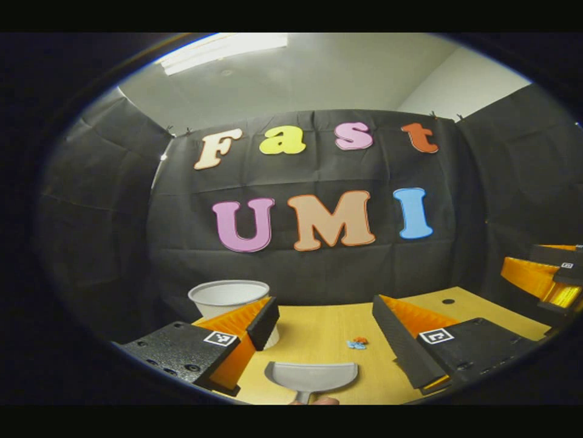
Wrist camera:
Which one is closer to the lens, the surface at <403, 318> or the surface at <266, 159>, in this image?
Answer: surface at <403, 318>
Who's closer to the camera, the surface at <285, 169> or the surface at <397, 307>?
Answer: surface at <397, 307>
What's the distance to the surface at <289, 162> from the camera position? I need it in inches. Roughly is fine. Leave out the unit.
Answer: 28
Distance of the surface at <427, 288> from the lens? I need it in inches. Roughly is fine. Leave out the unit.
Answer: 23
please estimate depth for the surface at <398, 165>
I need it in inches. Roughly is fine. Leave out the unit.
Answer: 25
